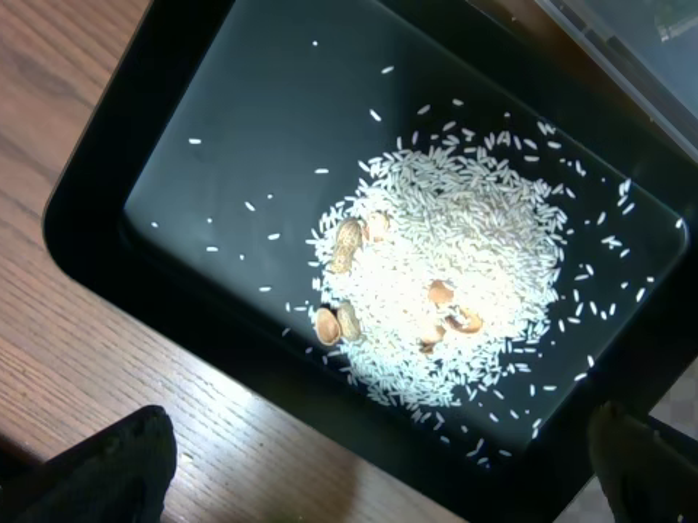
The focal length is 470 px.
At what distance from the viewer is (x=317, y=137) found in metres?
0.23

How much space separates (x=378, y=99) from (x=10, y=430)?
27.9 centimetres

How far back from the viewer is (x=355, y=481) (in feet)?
0.89

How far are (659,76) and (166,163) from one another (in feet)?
0.78

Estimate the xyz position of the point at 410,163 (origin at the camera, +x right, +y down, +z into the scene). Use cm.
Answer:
(3.0, -4.8, 22.8)

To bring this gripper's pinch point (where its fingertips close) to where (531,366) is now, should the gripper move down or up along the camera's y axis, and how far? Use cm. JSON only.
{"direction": "down", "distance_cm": 2.2}

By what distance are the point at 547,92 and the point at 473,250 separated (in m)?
0.08

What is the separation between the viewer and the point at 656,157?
19.8 cm

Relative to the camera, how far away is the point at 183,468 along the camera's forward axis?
278 mm

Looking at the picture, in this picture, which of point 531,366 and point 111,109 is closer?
point 111,109

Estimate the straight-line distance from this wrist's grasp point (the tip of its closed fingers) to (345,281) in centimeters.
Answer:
14.9

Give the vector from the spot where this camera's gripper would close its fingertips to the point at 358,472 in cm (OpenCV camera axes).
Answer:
(0.1, 8.7, 17.3)

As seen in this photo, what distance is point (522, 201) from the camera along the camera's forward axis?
226 millimetres

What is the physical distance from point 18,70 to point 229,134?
110 mm

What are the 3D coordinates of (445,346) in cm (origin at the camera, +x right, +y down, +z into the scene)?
(5.0, 4.4, 24.3)

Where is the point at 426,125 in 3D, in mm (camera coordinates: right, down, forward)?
(37, -65, 224)

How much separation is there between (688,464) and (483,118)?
0.607 feet

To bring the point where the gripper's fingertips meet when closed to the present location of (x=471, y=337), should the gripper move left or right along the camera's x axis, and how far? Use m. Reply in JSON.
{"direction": "right", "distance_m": 0.059}

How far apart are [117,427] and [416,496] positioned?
0.748ft

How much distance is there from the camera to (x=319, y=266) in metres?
0.24

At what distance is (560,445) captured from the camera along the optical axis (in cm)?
23.8

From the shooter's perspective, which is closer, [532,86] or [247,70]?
[532,86]

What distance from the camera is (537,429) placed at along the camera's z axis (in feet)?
0.82

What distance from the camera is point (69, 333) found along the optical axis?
10.53 inches
